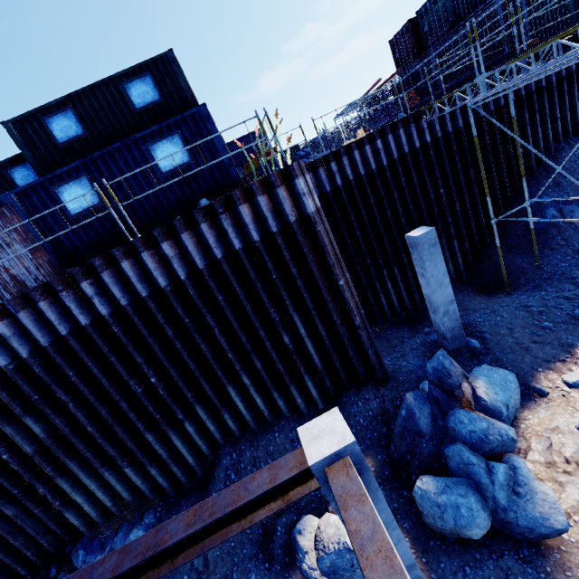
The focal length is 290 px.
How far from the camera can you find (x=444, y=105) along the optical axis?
11.2 m

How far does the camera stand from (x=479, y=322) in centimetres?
1060

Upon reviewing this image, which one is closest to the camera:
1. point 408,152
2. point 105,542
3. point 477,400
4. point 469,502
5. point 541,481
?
point 469,502

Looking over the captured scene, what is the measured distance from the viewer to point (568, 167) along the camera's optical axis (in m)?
12.3

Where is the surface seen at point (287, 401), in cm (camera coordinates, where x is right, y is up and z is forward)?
(-7, -331, 857)

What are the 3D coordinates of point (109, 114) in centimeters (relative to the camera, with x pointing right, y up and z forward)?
(-621, 603, 997)

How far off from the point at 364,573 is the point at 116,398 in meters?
7.14

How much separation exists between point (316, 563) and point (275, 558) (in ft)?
3.36

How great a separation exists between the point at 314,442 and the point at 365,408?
18.4ft

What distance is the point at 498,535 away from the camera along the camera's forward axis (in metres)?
5.40

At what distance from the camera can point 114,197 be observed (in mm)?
6559

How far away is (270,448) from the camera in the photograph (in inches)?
320

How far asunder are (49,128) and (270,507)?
1286cm

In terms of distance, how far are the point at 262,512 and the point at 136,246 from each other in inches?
227

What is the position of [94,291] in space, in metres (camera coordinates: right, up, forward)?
(-4.51, -0.05, 6.70)

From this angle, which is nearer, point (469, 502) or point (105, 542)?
point (469, 502)

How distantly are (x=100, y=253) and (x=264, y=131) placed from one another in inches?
239

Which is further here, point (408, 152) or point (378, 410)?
point (408, 152)

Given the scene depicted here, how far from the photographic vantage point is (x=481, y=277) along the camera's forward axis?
516 inches

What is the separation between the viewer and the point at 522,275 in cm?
1173

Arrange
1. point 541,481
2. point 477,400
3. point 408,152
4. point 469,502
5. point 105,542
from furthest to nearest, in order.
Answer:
point 408,152, point 105,542, point 477,400, point 541,481, point 469,502

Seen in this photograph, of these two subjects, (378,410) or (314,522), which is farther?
(378,410)

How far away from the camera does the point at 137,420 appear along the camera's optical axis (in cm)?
766
